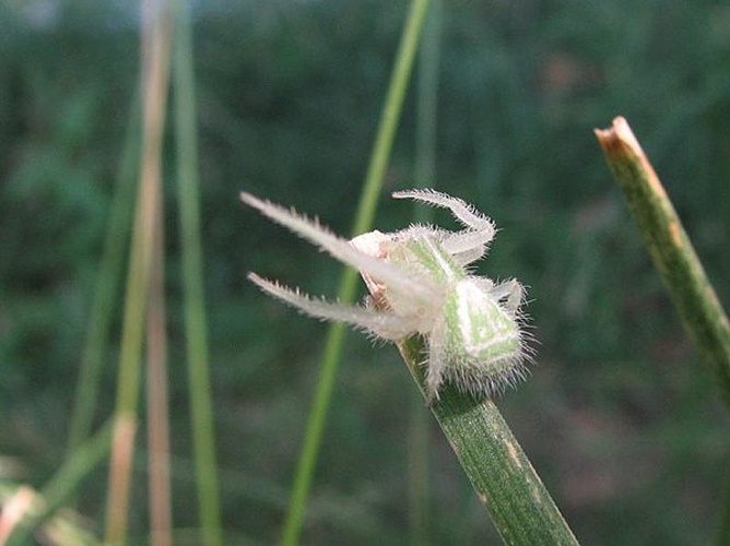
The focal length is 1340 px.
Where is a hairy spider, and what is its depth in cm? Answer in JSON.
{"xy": [424, 295], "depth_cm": 4.6}
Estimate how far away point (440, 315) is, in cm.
4.7
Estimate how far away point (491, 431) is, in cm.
4.5
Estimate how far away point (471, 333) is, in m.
0.047
